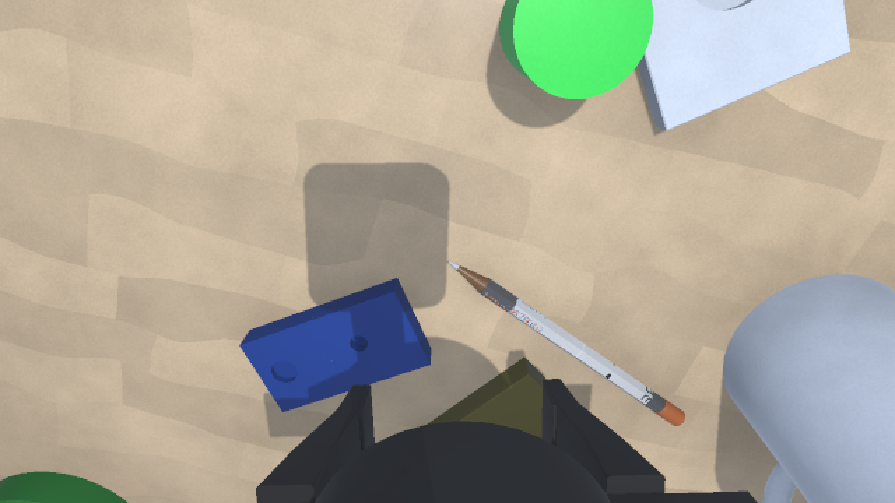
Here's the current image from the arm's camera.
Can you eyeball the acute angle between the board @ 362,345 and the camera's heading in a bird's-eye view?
67°
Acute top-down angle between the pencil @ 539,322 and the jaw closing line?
39°
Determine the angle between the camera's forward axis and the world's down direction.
24°
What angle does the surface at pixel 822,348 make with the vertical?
0°
